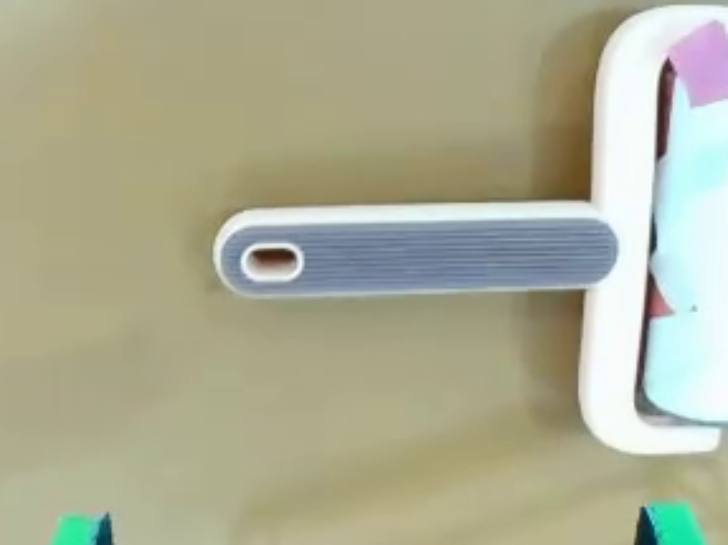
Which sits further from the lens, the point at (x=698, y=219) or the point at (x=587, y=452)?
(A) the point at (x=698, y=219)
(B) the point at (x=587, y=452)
B
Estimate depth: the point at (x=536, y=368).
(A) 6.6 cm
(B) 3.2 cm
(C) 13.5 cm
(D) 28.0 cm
D
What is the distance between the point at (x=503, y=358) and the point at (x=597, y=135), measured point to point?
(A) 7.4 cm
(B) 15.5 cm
A
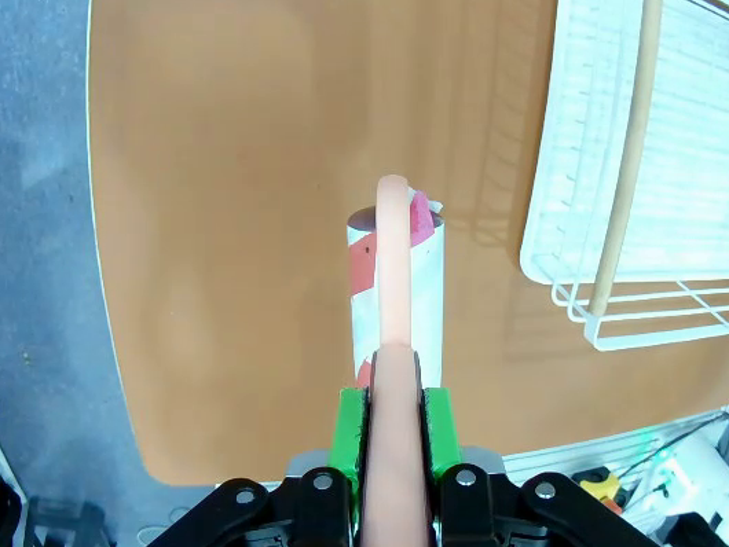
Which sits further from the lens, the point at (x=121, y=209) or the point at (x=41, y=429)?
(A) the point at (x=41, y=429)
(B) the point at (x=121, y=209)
A
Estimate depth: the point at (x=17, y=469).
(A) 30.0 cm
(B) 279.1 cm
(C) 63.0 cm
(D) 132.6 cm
D
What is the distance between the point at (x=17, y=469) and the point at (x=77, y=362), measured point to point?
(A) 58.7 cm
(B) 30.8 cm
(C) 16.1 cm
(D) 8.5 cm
A
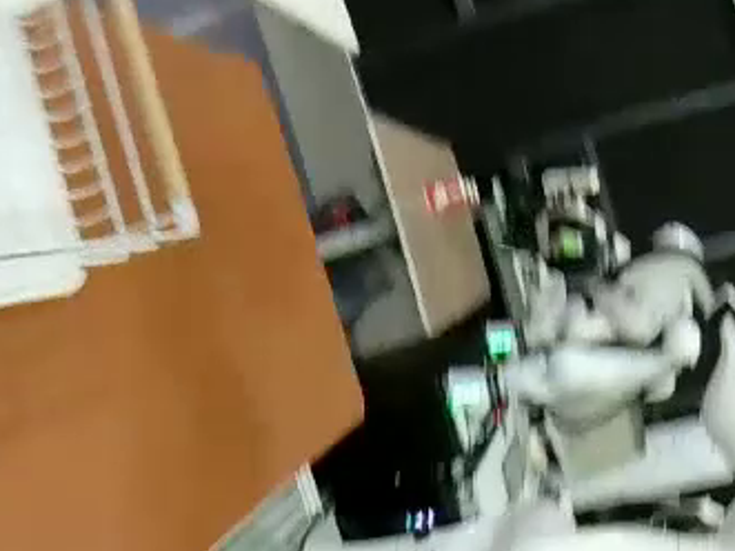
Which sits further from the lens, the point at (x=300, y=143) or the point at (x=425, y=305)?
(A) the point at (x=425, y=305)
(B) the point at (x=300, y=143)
B
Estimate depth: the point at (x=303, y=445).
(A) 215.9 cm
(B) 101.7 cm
B
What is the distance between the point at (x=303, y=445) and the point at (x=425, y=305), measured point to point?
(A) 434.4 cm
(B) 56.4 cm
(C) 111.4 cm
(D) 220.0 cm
C
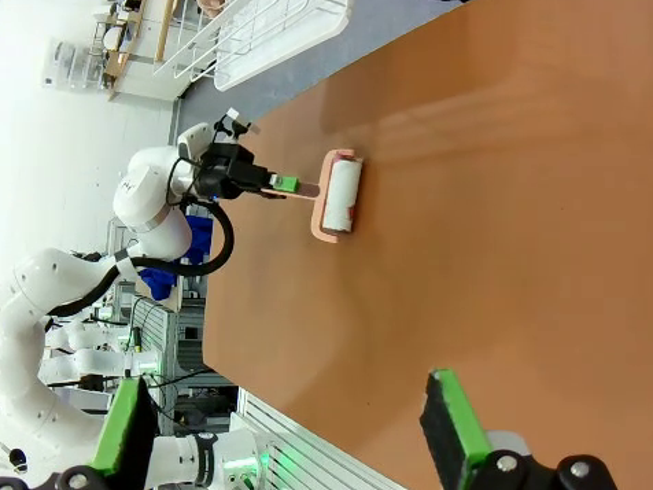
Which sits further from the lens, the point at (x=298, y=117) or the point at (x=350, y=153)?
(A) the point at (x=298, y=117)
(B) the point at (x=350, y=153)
A
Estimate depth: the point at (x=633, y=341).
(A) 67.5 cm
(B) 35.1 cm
B
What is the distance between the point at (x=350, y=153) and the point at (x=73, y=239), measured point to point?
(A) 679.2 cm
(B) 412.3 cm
B
